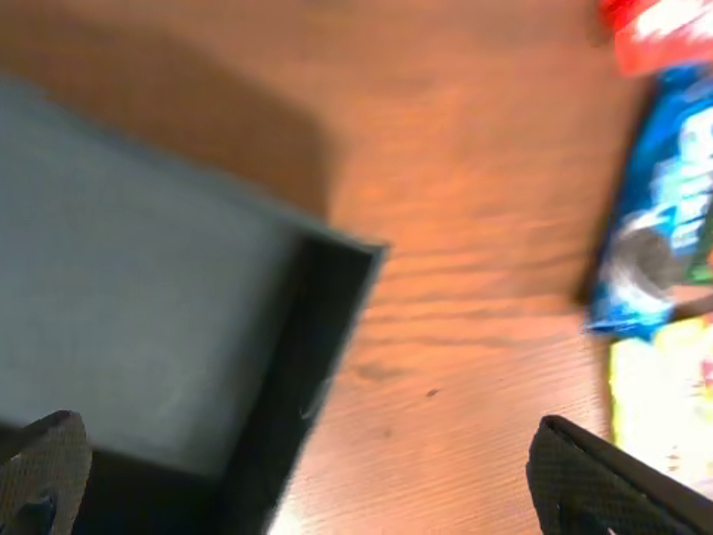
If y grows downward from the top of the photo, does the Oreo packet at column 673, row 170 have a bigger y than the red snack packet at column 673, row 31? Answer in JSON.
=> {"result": "yes"}
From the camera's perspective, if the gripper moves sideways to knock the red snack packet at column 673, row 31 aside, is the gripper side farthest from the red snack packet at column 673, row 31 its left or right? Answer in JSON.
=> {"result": "left"}
